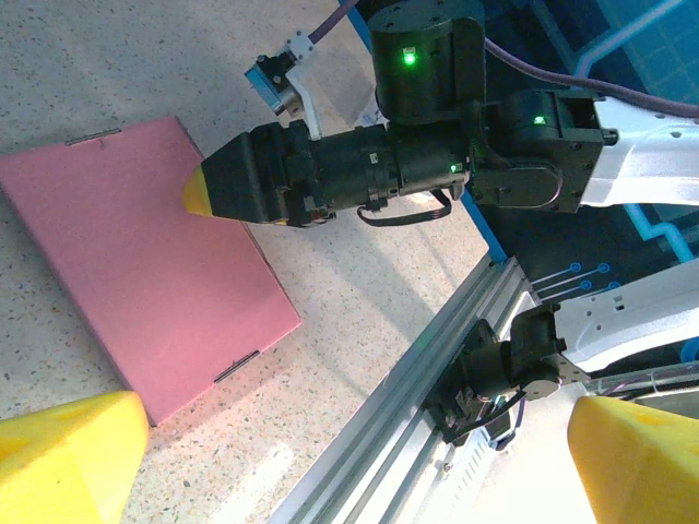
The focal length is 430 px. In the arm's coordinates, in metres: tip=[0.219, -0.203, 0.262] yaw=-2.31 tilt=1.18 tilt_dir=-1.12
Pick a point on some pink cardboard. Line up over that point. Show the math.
Pink cardboard: pixel (176, 289)
Spot straight below the gripper: (82, 482)
Offset right in the picture ≈ 0.017 m
Offset up in the picture ≈ 0.125 m
Picture right, in the arm's axes = (cos(yaw), sin(yaw)) = (cos(-2.31), sin(-2.31)) = (-0.674, -0.739)
Picture up, in the arm's axes = (-sin(yaw), cos(yaw)) = (0.739, -0.674)
Move = offset right × picture right + offset up × picture up = 0.017 × (-0.674, -0.739) + 0.125 × (0.739, -0.674) = (0.081, -0.097) m
New position = tip + move = (0.219, -0.203) + (0.081, -0.097) = (0.300, -0.300) m
Length of the move = √(0.081² + (-0.097)²) = 0.126 m
Lined up before the move (within 0.02 m)? 0.126 ≥ 0.02, so no
